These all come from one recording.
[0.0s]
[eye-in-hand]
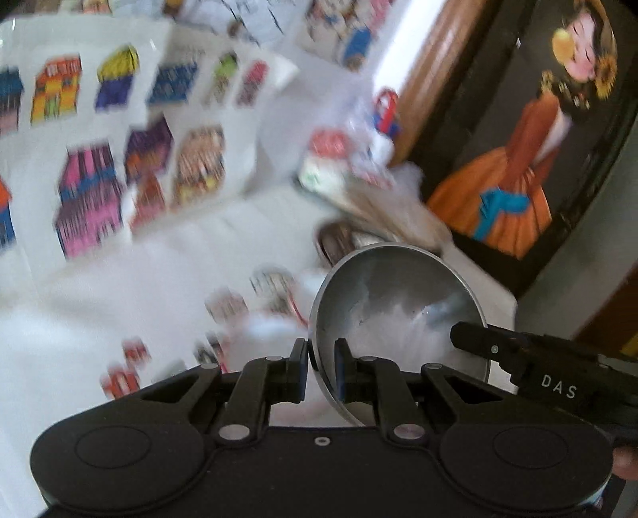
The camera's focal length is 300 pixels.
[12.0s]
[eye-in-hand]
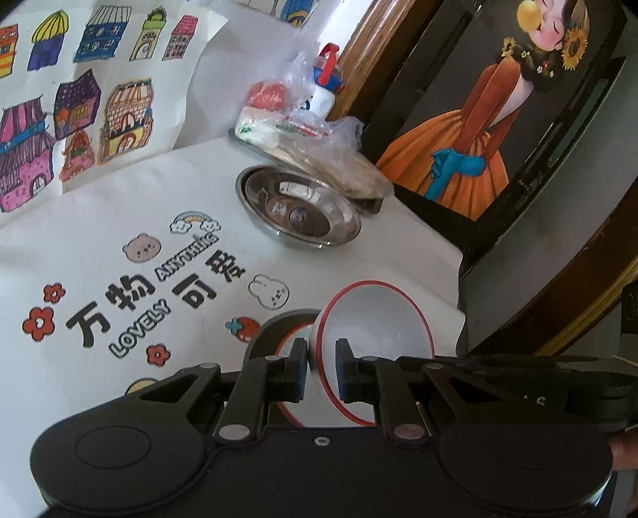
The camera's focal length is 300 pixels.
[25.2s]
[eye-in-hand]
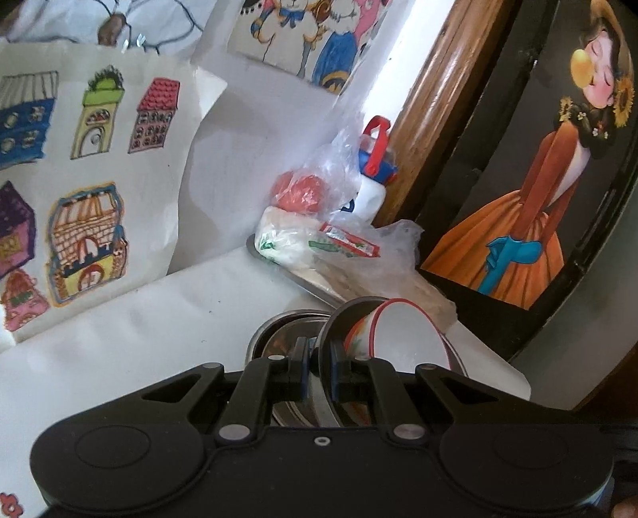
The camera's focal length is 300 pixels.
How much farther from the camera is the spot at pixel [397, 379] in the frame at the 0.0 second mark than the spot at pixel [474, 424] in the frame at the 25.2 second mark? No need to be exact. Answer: 26 millimeters.
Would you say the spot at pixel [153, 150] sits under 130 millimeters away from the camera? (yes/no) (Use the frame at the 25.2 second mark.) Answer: No.
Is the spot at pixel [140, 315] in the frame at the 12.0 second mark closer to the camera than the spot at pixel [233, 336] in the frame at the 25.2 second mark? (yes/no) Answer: Yes.
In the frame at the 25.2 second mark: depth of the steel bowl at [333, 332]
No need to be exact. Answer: 163 millimeters.
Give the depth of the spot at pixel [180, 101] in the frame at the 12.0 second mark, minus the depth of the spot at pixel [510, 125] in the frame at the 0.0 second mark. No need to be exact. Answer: -392 millimeters.
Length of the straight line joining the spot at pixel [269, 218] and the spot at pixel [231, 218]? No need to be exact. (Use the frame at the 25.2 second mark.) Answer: 48 millimeters.
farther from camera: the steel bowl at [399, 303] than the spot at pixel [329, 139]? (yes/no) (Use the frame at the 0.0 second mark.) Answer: No.
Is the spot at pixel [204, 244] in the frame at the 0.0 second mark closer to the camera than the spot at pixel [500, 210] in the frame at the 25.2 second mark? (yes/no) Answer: Yes.
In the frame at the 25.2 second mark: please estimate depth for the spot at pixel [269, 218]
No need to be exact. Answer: 369 millimeters.
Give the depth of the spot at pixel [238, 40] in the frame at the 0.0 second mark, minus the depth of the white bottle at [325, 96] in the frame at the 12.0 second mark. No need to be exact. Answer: -276 millimeters.
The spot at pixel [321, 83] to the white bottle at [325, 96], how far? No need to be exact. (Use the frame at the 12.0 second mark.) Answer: 29 millimeters.
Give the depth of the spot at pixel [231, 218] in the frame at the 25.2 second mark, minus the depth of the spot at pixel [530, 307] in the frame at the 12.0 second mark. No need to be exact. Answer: -508 millimeters.
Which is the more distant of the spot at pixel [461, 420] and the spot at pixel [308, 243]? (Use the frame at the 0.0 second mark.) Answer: The spot at pixel [308, 243].
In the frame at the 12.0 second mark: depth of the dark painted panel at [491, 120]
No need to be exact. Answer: 812 millimeters.
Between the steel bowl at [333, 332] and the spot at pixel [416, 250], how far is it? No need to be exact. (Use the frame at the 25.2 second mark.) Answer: 283 millimeters.
